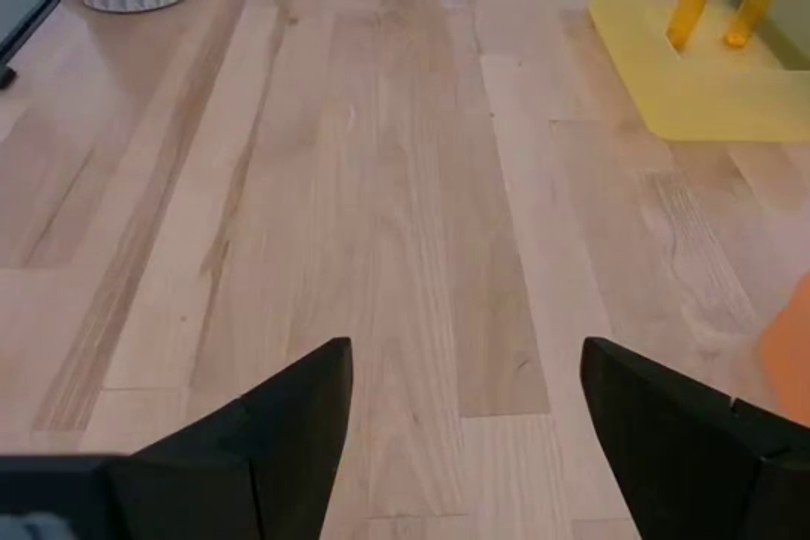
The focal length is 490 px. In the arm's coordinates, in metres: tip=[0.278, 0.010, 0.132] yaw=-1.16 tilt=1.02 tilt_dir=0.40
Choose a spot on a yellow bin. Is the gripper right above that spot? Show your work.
Yellow bin: at (798, 87)
Spot straight below the gripper: (436, 506)
Gap right in the picture ~ 0.267 m
Gap up in the picture ~ 0.269 m
Picture right, in the arm's axes = (cos(yaw), sin(yaw)) = (cos(-1.16), sin(-1.16)) = (0.399, -0.917)
Picture up, in the arm's axes = (-sin(yaw), cos(yaw)) = (0.917, 0.399)
Move = gap right * picture right + gap up * picture up = 0.267 * (0.399, -0.917) + 0.269 * (0.917, 0.399) = (0.353, -0.138) m
New position = tip + move = (0.278, 0.010) + (0.353, -0.138) = (0.631, -0.128) m
Distance to move = sqrt(0.353**2 + (-0.138)**2) = 0.379 m
Lined up (within 0.02 m)? 0.379 >= 0.02, so no
